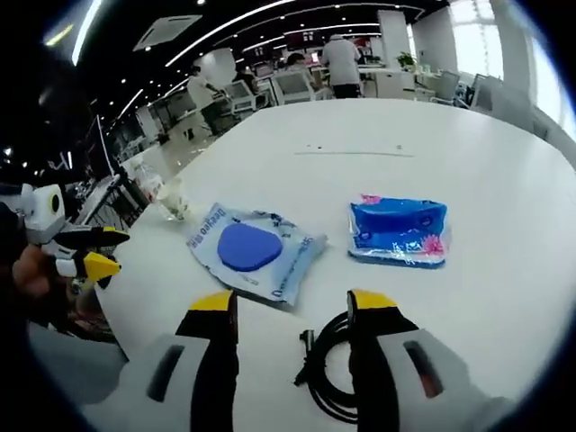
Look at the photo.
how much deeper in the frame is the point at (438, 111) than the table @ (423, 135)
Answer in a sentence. In this image, the point at (438, 111) is behind the table @ (423, 135) by roughly 13.1 cm.
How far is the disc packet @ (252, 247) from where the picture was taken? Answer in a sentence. Looking through the camera, the disc packet @ (252, 247) is about 26.2 cm away.
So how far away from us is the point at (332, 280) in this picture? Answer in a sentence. The distance from the camera to the point at (332, 280) is 21.1 cm.
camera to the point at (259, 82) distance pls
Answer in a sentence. The point at (259, 82) has a depth from the camera of 278.0 cm.
